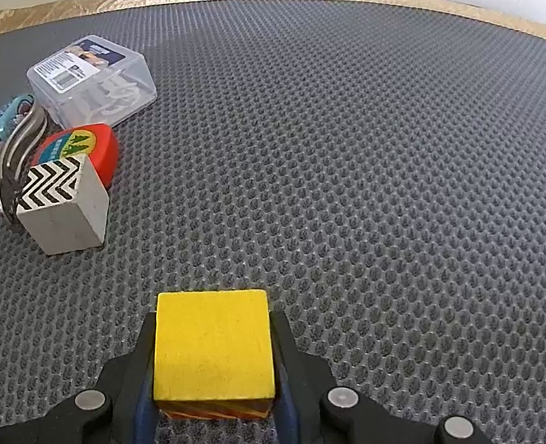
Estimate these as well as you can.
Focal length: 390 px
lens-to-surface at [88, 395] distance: 72 mm
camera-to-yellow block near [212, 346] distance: 96 mm
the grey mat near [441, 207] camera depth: 165 mm
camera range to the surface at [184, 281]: 153 mm
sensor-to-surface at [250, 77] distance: 243 mm
